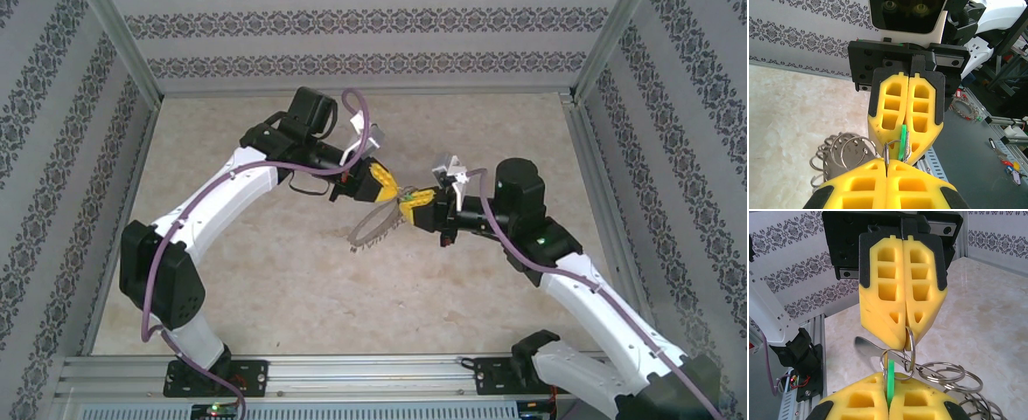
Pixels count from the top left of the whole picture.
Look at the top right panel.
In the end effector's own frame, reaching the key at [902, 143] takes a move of 0.009 meters right, 0.008 meters up and 0.012 meters forward.
